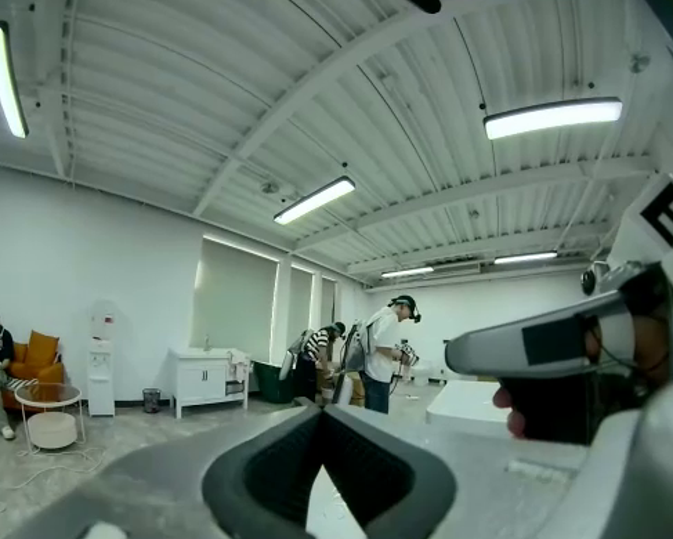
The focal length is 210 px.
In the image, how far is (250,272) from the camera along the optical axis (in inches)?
134.30

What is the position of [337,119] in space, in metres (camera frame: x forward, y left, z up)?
(1.609, -0.033, 1.268)

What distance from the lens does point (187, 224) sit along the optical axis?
8.598 feet

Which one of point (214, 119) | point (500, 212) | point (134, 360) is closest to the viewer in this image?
point (214, 119)

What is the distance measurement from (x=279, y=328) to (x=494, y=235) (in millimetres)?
4163

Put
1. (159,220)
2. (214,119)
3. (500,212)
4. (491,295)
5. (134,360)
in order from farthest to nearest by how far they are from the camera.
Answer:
(491,295)
(500,212)
(159,220)
(134,360)
(214,119)

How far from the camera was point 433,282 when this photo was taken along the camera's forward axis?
4.606 meters

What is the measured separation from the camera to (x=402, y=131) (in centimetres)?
170.5

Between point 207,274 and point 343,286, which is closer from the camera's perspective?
point 207,274

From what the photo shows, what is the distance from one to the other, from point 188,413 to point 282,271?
9.231ft

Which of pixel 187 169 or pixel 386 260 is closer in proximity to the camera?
pixel 187 169

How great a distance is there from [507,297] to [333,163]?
437.4 cm

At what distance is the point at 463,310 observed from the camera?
430.6 cm

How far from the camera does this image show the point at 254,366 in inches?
109.53

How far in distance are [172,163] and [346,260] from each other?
3754 millimetres

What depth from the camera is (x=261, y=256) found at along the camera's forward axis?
11.981ft

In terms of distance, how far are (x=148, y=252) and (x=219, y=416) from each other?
2.309 m

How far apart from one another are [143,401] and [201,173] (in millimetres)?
2891

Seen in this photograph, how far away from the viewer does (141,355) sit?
5.826 ft

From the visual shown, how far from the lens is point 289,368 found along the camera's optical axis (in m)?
2.627

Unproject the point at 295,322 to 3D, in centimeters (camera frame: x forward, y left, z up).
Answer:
(397.7, 81.8, -105.3)

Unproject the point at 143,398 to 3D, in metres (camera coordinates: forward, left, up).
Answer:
(1.619, 2.371, -1.522)

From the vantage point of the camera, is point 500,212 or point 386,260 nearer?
point 500,212
